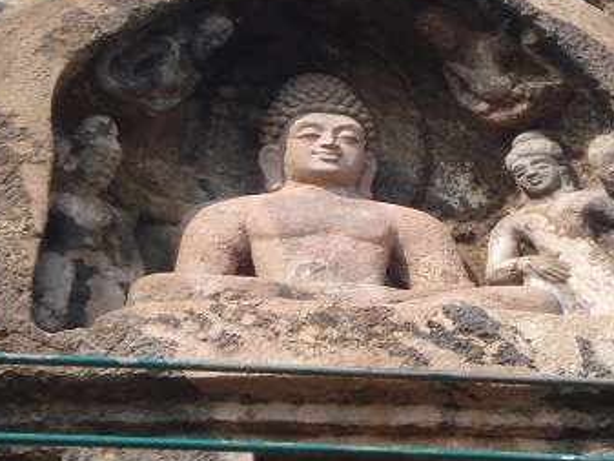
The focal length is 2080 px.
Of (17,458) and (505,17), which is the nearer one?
(17,458)

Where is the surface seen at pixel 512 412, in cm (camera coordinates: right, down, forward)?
(72, 64, 730)

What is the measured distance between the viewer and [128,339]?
7322 mm

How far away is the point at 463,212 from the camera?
353 inches

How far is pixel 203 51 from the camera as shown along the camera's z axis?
8.67 meters

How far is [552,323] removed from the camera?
761 cm

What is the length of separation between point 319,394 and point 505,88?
6.78 ft

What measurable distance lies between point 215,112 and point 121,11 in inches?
33.9

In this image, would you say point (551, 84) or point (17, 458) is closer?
point (17, 458)

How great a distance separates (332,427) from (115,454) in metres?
0.75

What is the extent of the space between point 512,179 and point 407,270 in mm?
773

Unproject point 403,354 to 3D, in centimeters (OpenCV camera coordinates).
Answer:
(34, 44, 733)

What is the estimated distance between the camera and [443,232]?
28.0ft

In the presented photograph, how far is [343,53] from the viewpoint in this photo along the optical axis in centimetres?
920

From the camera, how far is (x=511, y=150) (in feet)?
28.8

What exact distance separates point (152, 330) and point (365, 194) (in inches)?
69.1

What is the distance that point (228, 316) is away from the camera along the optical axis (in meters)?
7.42

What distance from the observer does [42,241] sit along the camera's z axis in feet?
25.8

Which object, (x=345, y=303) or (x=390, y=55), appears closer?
(x=345, y=303)

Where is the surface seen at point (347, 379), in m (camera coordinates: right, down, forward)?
(0.14, 0.51, 7.16)

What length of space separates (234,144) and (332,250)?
106cm
